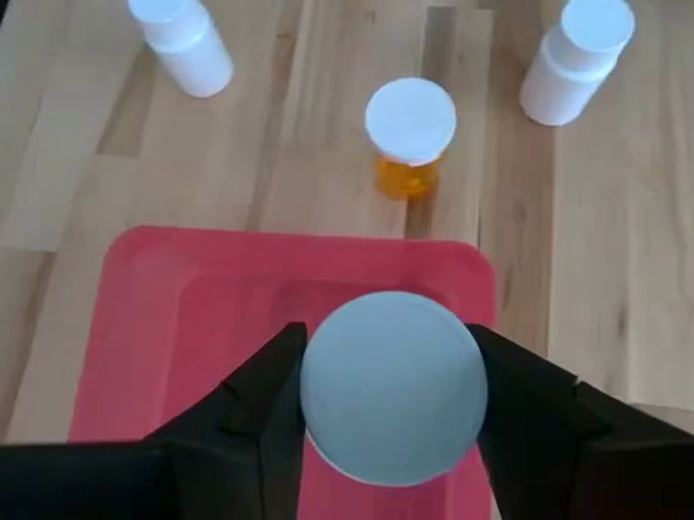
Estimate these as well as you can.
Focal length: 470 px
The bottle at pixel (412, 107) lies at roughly 0.237 m from the camera.
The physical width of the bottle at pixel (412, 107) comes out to 0.040 m.
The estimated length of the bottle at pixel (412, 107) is 0.069 m.
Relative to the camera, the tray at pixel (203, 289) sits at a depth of 0.289 m.
